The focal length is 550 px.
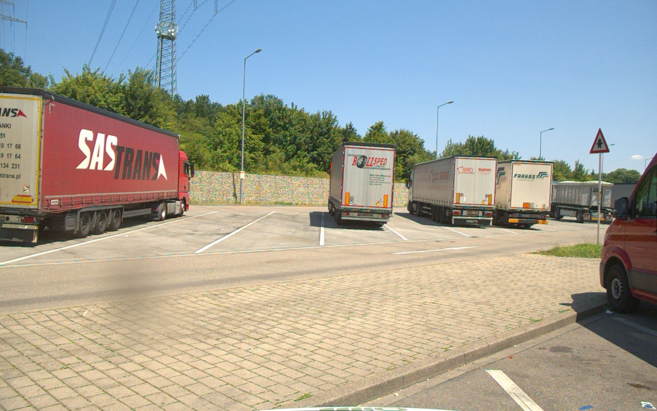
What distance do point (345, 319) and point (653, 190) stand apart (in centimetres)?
453

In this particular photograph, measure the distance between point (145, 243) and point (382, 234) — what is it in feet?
35.0

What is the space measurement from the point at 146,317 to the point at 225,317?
0.89 m

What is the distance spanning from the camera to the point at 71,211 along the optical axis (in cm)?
1655

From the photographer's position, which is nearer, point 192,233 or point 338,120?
point 192,233

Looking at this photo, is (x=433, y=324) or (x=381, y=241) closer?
(x=433, y=324)

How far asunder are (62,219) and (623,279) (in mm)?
14790

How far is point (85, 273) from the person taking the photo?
1078 centimetres

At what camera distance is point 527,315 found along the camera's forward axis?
719cm

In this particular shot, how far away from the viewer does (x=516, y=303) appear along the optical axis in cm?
796

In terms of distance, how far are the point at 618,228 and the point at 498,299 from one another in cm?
208

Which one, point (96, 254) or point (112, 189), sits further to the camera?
point (112, 189)

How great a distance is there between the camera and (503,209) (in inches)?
1403

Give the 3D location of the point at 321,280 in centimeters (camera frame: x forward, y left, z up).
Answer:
(930, 20, -125)

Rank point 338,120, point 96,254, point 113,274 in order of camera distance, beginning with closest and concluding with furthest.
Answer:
point 113,274, point 96,254, point 338,120

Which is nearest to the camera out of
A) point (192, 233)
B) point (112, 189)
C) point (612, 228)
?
point (612, 228)

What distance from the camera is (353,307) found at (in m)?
7.17

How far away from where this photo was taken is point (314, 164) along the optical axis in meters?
59.9

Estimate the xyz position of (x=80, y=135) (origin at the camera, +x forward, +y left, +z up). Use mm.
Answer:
(16824, 7711, 1934)

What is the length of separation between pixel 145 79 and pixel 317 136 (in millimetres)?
19900

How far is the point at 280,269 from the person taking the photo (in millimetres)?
11775

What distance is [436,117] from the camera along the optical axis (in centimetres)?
6899

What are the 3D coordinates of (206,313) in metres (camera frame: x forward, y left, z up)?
(6.65, 1.54, -1.28)
